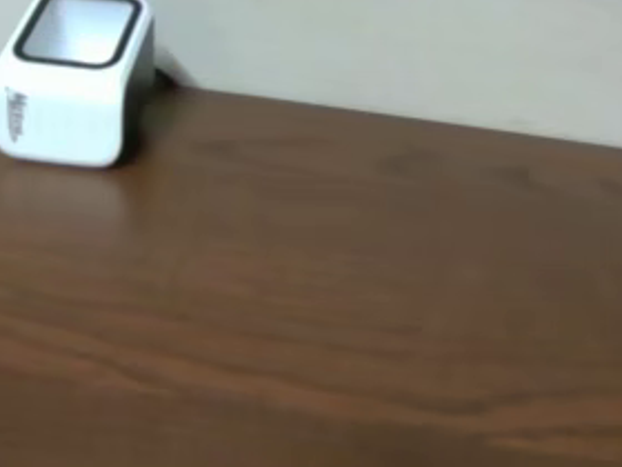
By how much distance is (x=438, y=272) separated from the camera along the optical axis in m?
0.423

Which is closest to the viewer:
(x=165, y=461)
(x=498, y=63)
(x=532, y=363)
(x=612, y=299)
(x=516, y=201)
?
(x=165, y=461)

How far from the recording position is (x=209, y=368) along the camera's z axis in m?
0.343

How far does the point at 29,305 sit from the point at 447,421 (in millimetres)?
213

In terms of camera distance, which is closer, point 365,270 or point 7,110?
point 365,270

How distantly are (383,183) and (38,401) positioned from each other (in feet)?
0.902

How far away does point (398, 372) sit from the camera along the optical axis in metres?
0.350

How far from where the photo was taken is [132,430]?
30.9 centimetres

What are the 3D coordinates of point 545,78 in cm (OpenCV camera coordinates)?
(19.2, -12.6, 57.6)

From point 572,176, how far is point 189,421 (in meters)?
0.362

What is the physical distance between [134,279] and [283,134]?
8.16 inches

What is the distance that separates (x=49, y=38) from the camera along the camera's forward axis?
0.493 m

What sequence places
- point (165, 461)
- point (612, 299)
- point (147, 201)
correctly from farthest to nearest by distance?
point (147, 201) → point (612, 299) → point (165, 461)

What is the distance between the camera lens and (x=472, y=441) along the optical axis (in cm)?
31.8

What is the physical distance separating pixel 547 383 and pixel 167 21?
0.419m

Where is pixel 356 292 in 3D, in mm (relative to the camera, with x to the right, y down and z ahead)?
(26, 32, 400)

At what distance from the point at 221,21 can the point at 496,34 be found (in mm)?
223

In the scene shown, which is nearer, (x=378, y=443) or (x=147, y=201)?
(x=378, y=443)

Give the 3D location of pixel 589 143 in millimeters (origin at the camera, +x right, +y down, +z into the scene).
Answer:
(237, -76, 599)

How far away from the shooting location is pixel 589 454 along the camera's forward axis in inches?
12.39

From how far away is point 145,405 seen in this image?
32.0 centimetres

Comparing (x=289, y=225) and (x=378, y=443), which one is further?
(x=289, y=225)

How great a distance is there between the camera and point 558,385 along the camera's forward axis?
1.149 feet
